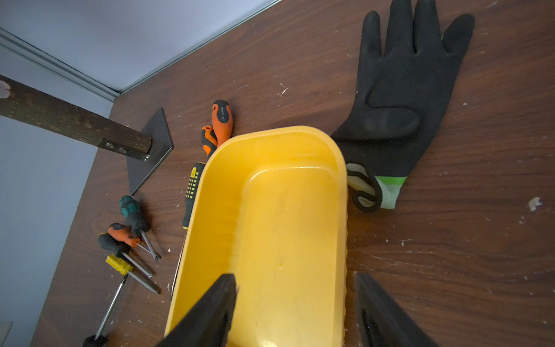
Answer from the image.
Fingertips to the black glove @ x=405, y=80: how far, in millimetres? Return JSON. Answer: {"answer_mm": 206}
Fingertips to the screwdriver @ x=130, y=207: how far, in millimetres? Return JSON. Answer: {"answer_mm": 412}
